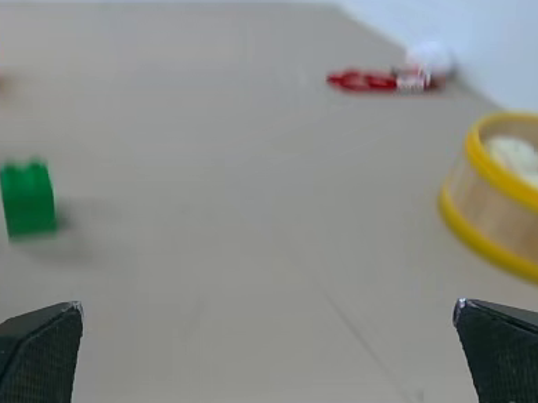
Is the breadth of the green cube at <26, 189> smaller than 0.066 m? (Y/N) Y.
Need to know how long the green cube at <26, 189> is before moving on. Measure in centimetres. About 4.3 cm.
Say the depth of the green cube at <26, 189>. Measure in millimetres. About 330 mm.
